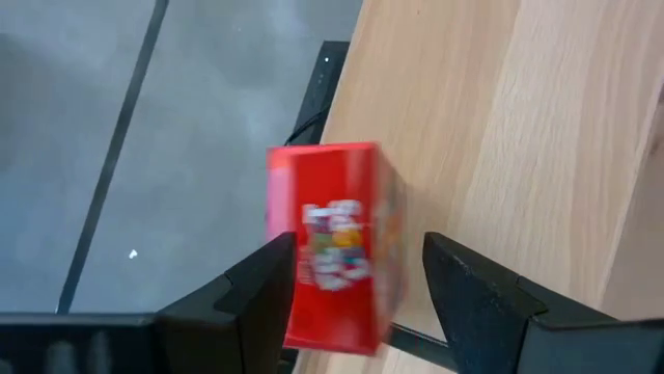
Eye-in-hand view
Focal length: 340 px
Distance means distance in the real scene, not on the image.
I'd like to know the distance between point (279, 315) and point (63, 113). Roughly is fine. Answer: 7 feet.
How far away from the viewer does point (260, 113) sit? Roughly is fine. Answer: 5 feet.
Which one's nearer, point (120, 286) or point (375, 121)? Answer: Point (375, 121).
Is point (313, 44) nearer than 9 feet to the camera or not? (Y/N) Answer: Y.
